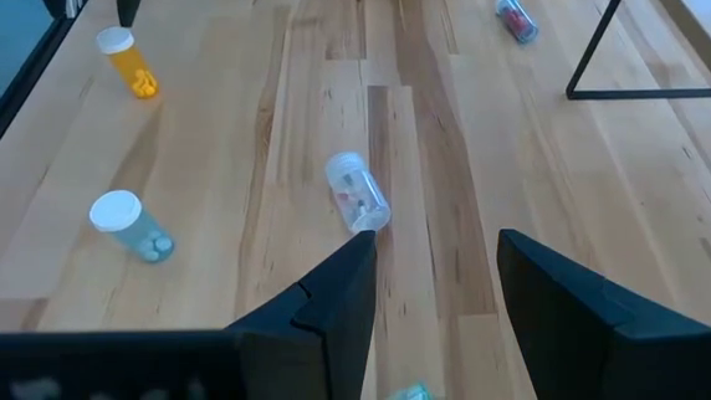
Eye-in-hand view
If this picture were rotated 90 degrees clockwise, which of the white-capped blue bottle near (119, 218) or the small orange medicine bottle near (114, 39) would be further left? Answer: the white-capped blue bottle
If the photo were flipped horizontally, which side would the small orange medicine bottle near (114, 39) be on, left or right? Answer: right
